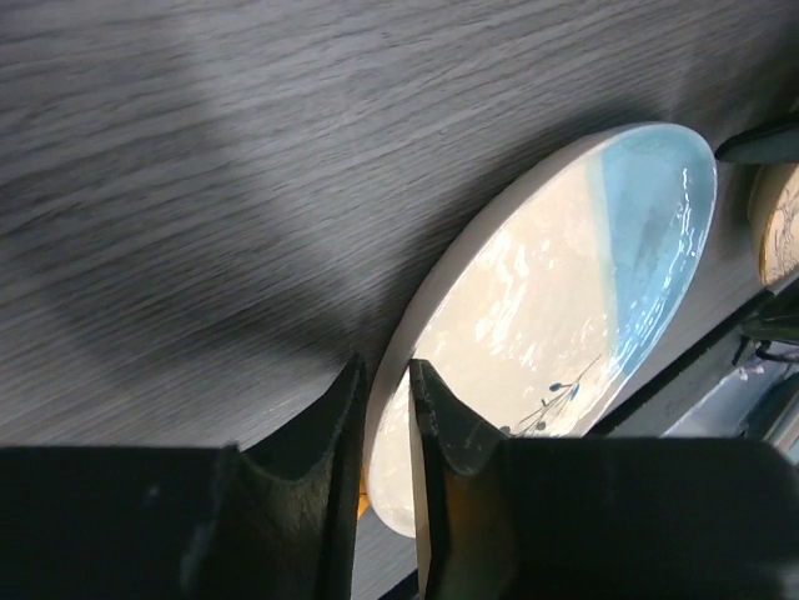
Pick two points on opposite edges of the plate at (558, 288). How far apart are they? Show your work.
True size ≈ 18.3 cm
Opposite edges: (377, 513), (687, 129)
Size in pixels = √((687 - 377)² + (513 - 129)²) = 494 px
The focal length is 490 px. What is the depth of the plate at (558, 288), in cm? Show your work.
Distance from the camera = focal length × true size / size in pixels = 490 × 18.3 / 494 = 18.2 cm
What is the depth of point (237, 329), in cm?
12.3
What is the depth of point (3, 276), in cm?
8.6
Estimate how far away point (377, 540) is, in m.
0.24
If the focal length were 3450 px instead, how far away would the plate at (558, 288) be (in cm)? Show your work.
Distance from the camera = focal length × true size / size in pixels = 3450 × 18.3 / 494 = 127.8 cm
